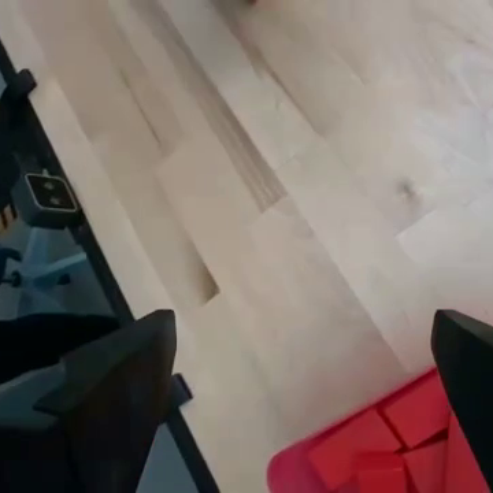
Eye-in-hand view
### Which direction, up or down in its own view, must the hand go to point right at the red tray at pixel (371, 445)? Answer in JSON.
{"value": "down"}

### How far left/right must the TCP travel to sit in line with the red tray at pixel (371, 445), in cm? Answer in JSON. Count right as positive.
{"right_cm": 5.4}

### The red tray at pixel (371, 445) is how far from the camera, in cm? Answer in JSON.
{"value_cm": 26.5}

